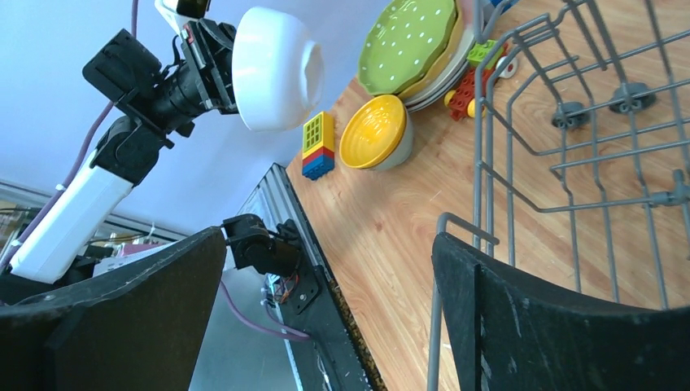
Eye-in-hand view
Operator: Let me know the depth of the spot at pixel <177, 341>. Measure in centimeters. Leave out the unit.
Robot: 10.7
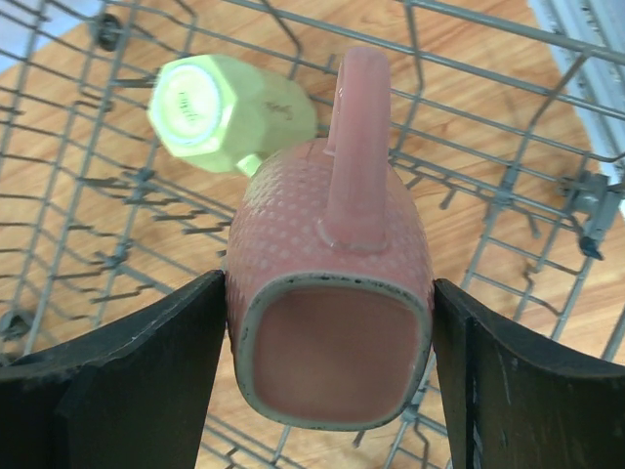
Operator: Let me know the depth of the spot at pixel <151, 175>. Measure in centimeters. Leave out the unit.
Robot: 44.3
